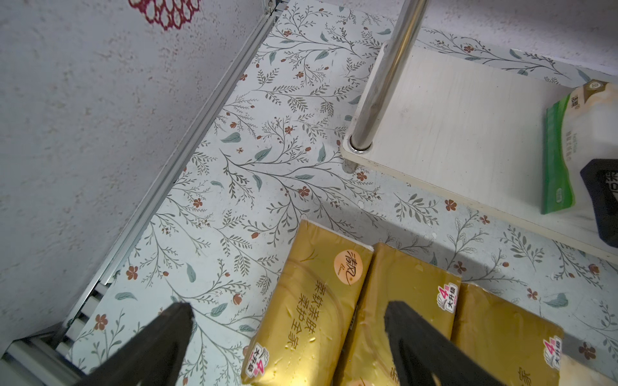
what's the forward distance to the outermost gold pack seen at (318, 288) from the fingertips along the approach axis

Estimated 0.085 m.

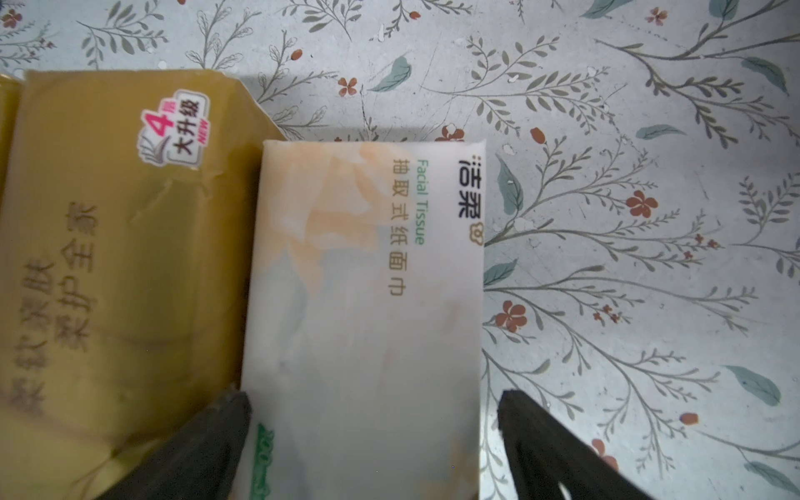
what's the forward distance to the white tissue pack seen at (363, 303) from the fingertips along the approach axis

Estimated 0.012 m.

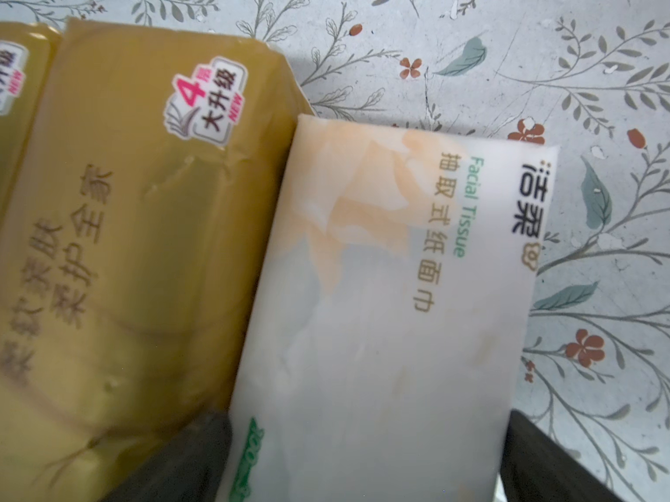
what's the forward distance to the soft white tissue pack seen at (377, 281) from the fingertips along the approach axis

Estimated 0.015 m.

